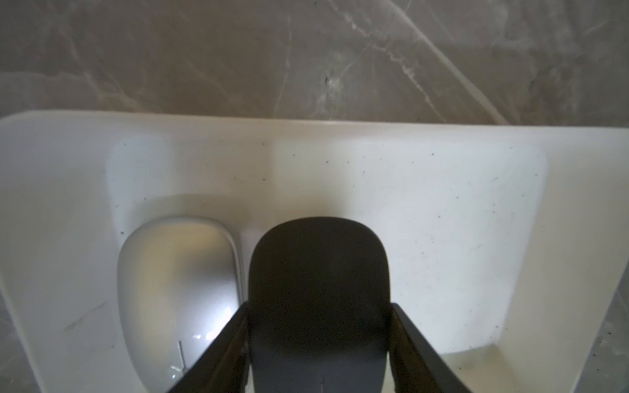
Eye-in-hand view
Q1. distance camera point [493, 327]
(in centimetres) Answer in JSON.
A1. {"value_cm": 16.4}

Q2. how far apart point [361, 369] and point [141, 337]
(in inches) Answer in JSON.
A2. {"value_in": 4.1}

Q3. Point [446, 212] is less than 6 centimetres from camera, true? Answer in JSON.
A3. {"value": false}

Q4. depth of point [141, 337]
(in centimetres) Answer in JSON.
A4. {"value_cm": 10.4}

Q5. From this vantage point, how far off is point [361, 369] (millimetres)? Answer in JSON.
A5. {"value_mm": 78}

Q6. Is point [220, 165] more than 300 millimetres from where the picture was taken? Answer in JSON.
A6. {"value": false}

